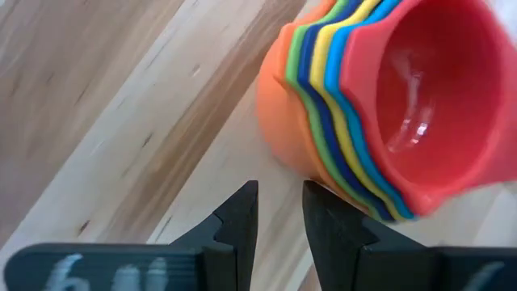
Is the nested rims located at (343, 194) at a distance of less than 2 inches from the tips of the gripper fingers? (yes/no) Yes
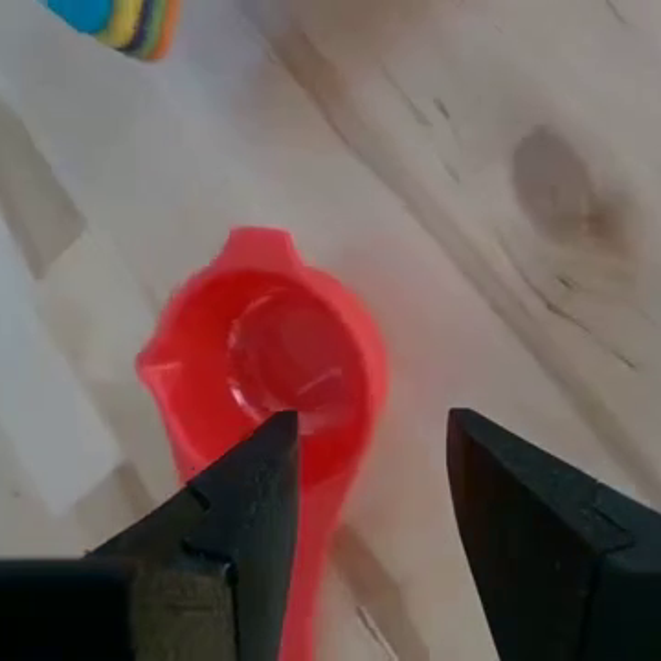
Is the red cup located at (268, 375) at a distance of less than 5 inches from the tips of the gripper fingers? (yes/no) Yes
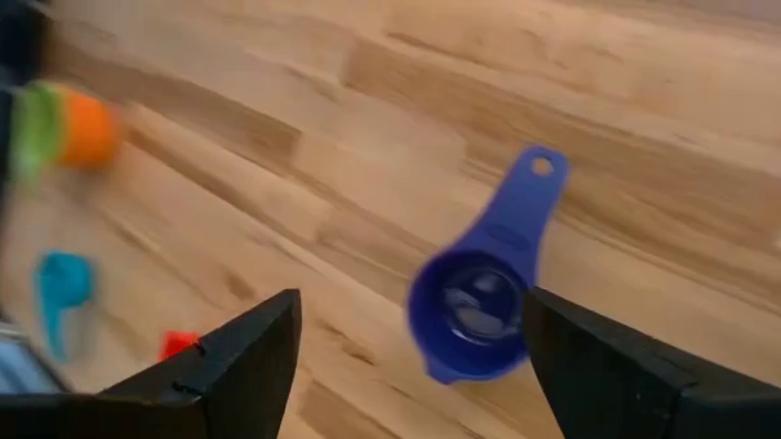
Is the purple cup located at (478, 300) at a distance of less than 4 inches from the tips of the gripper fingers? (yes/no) No
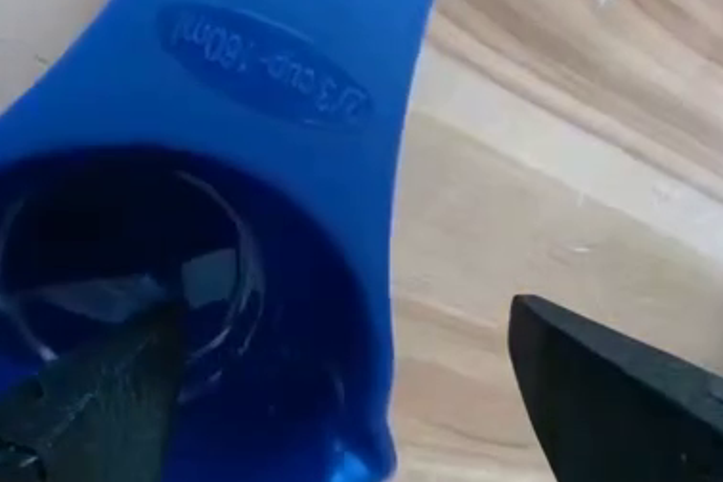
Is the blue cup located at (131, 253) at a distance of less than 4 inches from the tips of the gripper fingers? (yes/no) Yes
